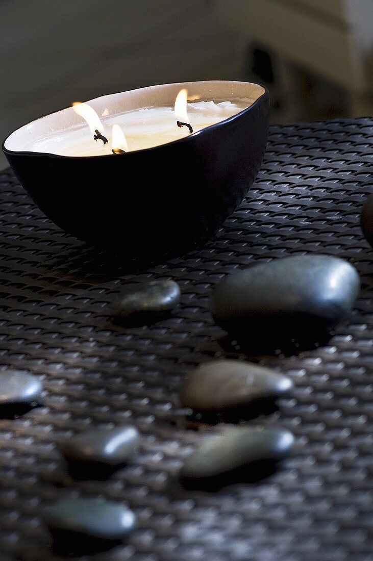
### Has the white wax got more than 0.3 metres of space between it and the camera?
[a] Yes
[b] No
a

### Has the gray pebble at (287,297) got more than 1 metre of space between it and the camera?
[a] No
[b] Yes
a

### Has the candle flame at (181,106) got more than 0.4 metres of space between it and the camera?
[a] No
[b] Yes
b

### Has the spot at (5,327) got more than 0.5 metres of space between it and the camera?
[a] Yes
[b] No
a

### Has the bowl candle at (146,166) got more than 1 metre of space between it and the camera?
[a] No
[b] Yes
a

